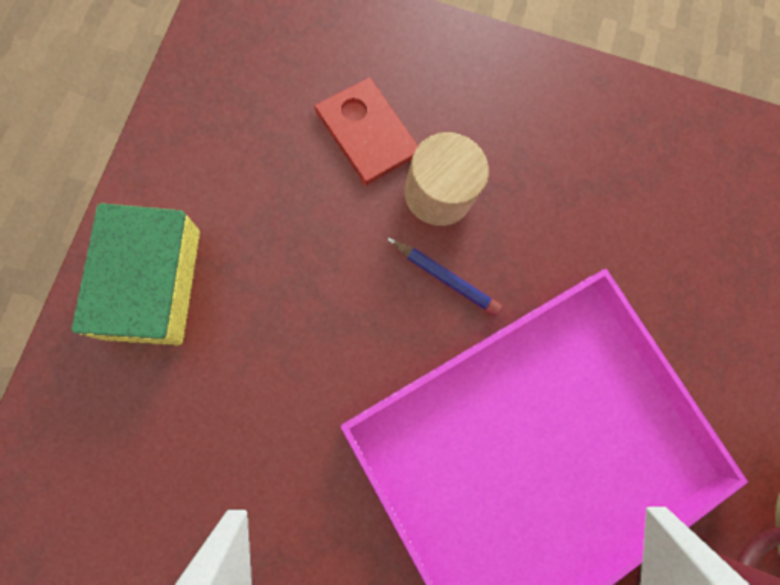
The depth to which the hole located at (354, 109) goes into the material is 0.7 centimeters.
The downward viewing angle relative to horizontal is 76 degrees.
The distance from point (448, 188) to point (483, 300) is 8.6 centimeters.
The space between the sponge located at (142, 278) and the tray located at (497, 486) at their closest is 12.5 centimeters.
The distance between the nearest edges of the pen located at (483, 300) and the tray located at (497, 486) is 1.1 centimeters.
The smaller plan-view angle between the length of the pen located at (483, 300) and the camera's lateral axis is 33 degrees.
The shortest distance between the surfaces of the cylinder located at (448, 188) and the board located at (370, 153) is 0.7 centimeters.
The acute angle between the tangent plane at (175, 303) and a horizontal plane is 88 degrees.
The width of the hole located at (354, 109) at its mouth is 2.1 centimeters.
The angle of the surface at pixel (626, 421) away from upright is 90 degrees.
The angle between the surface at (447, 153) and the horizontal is 0 degrees.
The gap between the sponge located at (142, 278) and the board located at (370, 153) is 12.5 centimeters.
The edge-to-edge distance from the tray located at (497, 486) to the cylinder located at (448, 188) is 8.9 centimeters.
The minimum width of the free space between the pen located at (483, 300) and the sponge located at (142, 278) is 13.9 centimeters.
